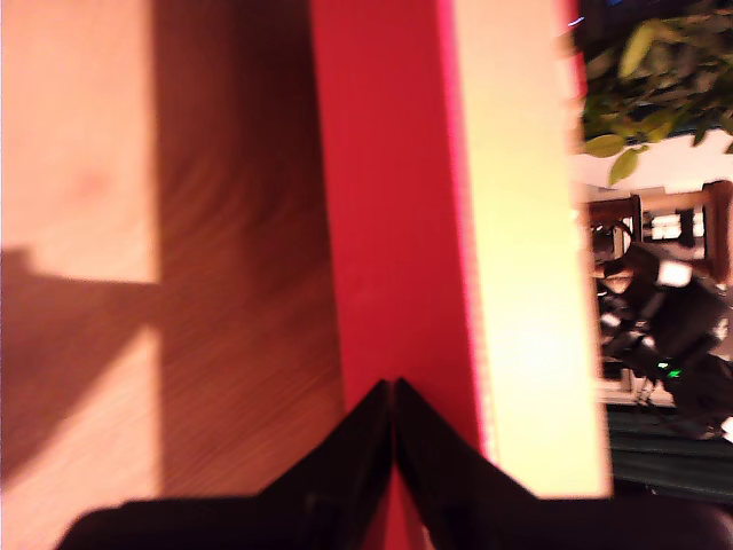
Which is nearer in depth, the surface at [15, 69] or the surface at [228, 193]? The surface at [15, 69]
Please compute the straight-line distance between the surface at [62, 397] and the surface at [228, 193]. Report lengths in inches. ~3.9 inches
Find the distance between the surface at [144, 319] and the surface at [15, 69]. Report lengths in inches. ~3.2 inches
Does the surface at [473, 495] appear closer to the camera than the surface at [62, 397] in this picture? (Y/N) Y
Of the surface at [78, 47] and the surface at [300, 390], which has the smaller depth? The surface at [78, 47]
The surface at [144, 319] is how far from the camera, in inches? ~6.9 inches
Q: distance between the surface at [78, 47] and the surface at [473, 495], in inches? ~6.6 inches
